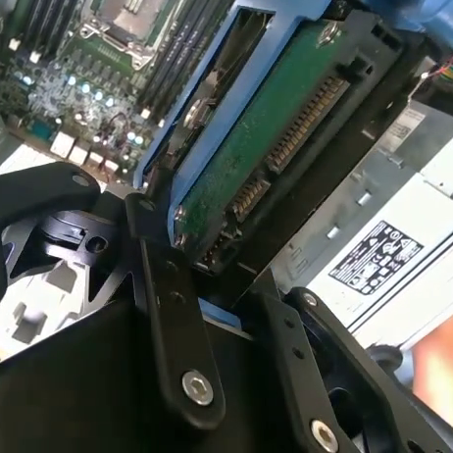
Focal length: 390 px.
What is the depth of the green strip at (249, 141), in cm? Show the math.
Actual size ≈ 6.1 cm
Edges: (185, 234), (317, 46)
Size in pixels = √((317 − 185)² + (234 − 46)²) = 230 px
Distance = focal length × actual size / size in pixels = 390 × 6.1 / 230 = 10.3 cm
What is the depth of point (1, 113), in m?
0.402
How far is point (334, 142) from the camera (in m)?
0.091
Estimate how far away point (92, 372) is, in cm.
6.9
